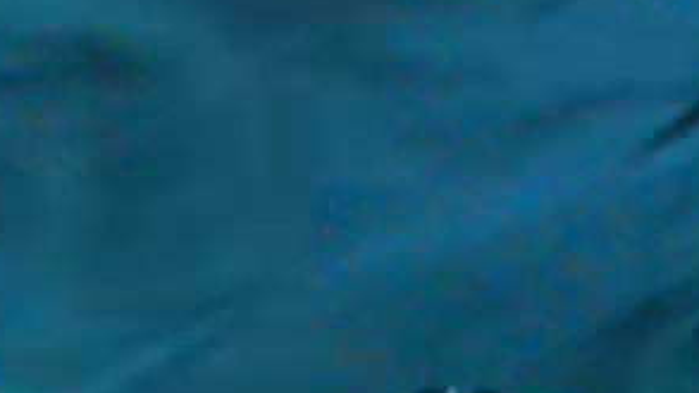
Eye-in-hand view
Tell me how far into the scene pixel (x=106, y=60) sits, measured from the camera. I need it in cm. about 34.6 centimetres
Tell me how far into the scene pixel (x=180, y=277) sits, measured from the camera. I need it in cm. about 32.6 centimetres
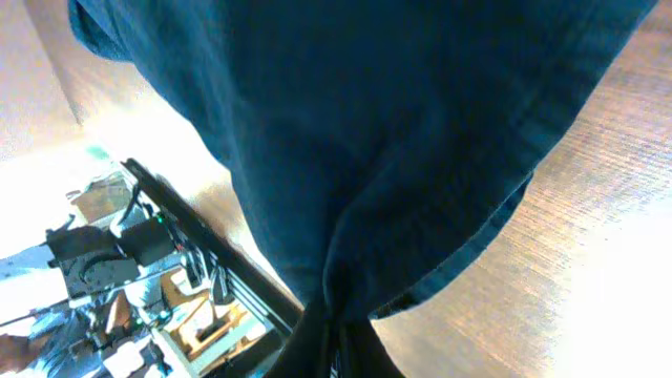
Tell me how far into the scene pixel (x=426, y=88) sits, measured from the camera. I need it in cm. about 14.2 centimetres
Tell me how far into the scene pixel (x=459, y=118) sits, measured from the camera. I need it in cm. about 13.8 centimetres
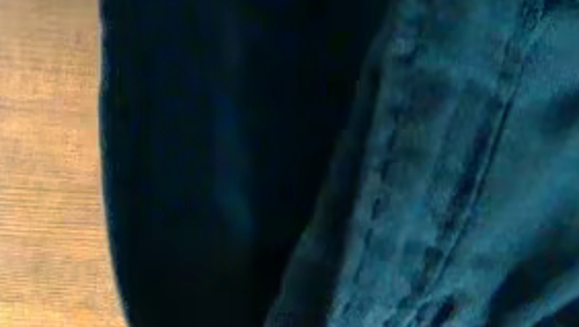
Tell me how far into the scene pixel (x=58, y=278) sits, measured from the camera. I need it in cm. about 18.6 centimetres
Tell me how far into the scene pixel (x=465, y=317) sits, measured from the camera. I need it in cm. about 18.8 centimetres
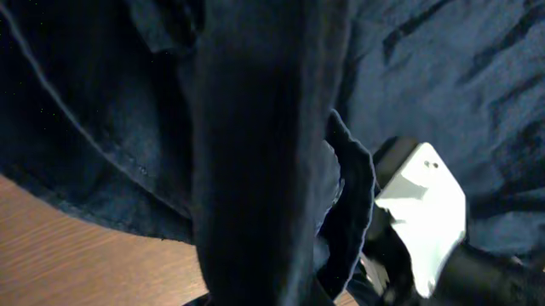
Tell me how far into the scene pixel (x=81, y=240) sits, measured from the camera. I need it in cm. about 30.9 centimetres
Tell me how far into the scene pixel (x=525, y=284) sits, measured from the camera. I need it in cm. about 13.7 centimetres
